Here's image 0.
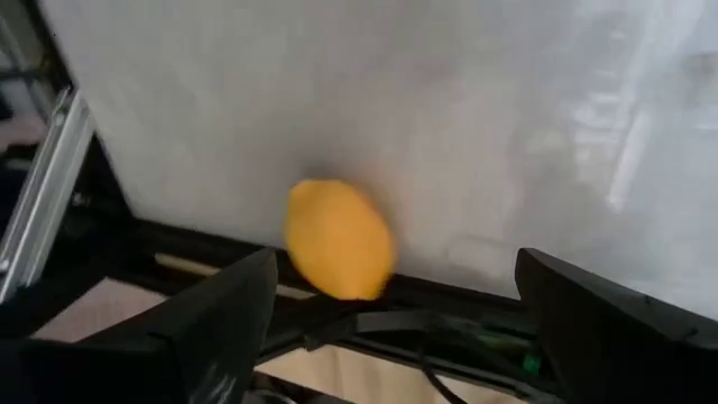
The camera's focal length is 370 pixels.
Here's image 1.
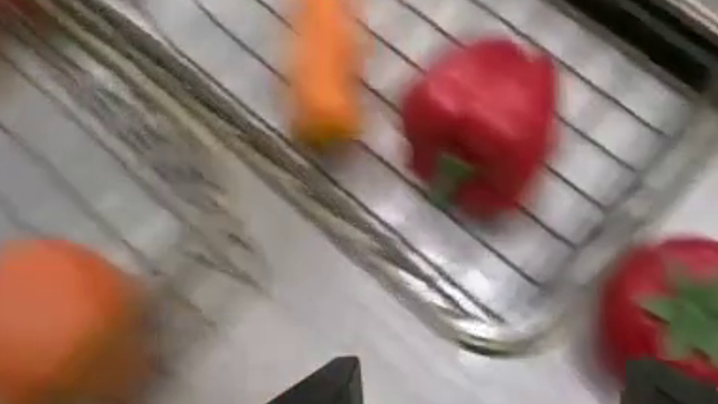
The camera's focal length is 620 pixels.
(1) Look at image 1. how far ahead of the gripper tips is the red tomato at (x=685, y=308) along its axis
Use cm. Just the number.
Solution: 12.2
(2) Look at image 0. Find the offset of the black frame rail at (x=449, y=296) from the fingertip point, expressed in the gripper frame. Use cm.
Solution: right by 4.5 / down by 8.5 / forward by 10.7
